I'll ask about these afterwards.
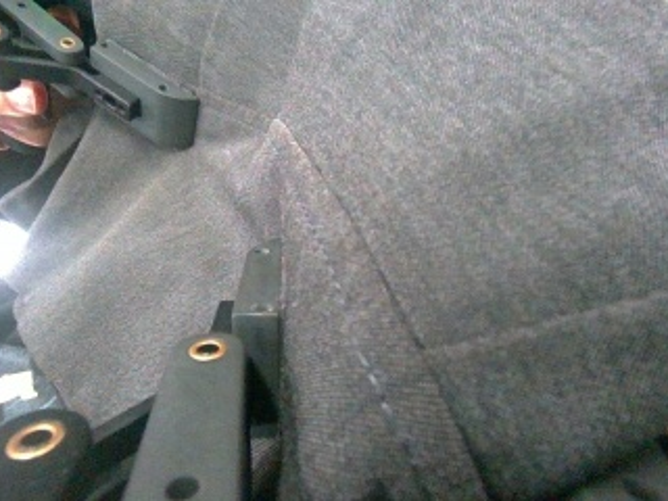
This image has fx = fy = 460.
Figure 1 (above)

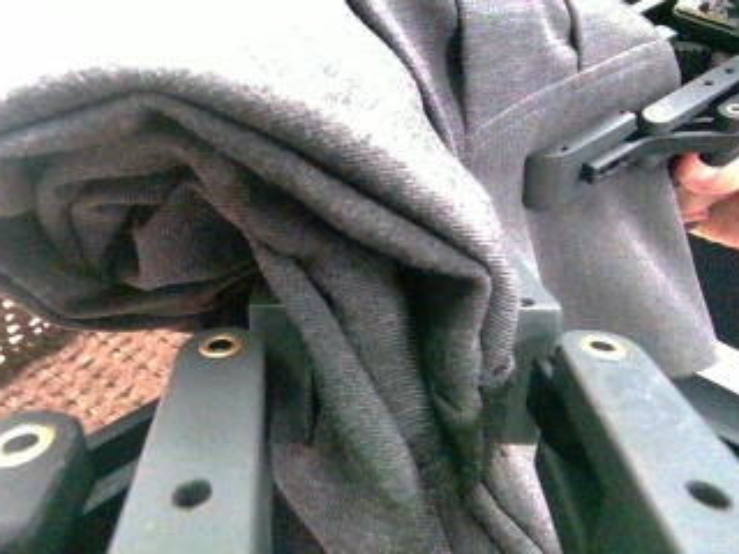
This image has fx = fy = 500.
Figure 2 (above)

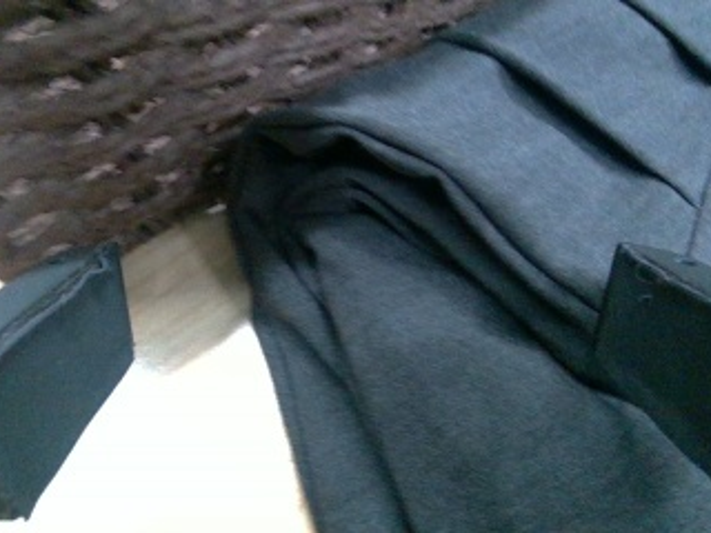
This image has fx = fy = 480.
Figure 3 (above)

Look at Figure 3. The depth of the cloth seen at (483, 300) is 101 mm.
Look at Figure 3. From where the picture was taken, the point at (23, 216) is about 84 mm away.
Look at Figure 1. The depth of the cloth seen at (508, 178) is 79 mm.
